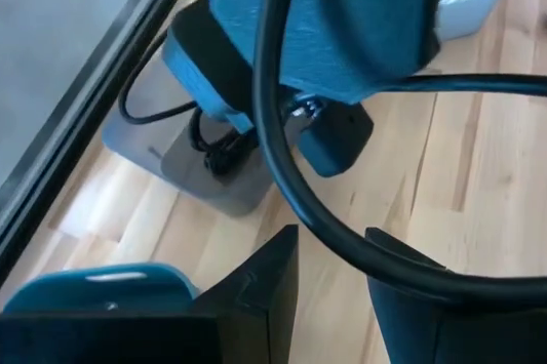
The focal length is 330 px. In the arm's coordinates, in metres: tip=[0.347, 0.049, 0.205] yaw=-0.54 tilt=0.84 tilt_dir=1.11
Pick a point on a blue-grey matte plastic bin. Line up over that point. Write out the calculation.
Blue-grey matte plastic bin: at (140, 287)
Going straight down, the gripper lands at: (336, 313)
Error right in the image ≈ -0.162 m
Error up in the image ≈ 0.019 m
Image right, in the arm's axes = (cos(yaw), sin(yaw)) = (cos(-0.54), sin(-0.54)) = (0.858, -0.514)
Image up, in the arm's axes = (-sin(yaw), cos(yaw)) = (0.514, 0.858)
Move = error right × image right + error up × image up = -0.162 × (0.858, -0.514) + 0.019 × (0.514, 0.858) = (-0.129, 0.100) m
Goal = tip + move = (0.347, 0.049) + (-0.129, 0.100) = (0.218, 0.149) m
Distance to move = √((-0.129)² + 0.100²) = 0.163 m
Lined up to begin with (within 0.02 m)? 0.163 ≥ 0.02, so no
